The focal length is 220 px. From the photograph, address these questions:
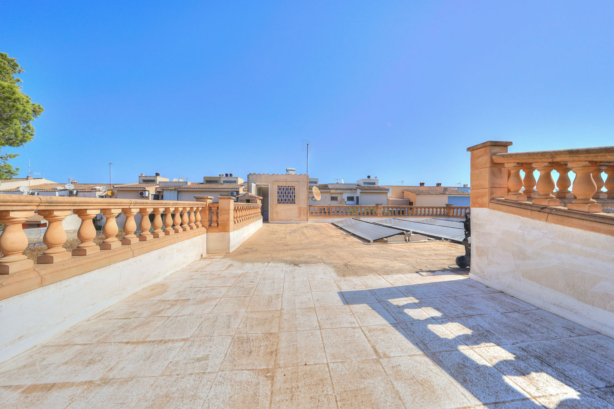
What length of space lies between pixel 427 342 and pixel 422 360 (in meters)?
0.30

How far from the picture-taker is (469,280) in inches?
155

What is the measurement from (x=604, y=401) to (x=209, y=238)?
7.01 meters

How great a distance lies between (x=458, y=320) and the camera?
8.55 feet

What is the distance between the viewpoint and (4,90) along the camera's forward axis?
12016mm

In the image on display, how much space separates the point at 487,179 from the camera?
364 cm

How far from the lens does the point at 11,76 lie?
1355 centimetres

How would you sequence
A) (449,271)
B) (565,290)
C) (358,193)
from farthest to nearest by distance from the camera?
(358,193) → (449,271) → (565,290)

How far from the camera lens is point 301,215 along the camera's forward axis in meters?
16.6

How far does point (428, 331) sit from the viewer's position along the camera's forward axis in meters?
2.40

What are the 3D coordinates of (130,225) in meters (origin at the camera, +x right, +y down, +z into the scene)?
(-3.02, 0.35, 3.74)

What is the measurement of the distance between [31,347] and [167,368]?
1539mm

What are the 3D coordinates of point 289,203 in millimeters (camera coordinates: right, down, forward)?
(-1367, -79, 16828)

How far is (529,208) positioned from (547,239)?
0.45 metres

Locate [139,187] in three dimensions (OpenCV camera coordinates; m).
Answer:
(-20.79, -2.11, 27.19)

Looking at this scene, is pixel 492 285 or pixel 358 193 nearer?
pixel 492 285

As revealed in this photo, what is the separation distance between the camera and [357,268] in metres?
4.71

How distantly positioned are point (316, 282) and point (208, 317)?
1.84 m

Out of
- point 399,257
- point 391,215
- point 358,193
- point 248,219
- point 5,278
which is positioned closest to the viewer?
point 5,278

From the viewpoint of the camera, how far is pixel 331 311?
9.37 ft

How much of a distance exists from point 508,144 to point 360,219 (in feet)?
38.5

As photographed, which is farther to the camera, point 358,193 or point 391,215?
point 358,193

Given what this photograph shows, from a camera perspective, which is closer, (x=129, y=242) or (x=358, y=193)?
(x=129, y=242)
